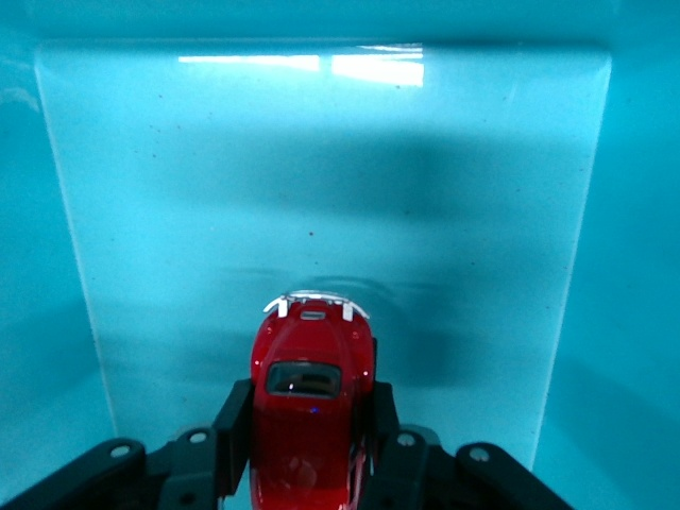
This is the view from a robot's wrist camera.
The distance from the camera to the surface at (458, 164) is 0.16 meters.
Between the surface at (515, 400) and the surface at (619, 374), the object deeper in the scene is the surface at (515, 400).
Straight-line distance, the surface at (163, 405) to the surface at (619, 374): 0.20 meters.
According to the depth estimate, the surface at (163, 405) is 0.21 meters from the camera.
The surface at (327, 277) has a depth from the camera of 0.18 meters.
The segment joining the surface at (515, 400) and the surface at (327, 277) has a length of 0.11 meters.
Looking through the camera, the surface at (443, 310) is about 0.19 meters away.
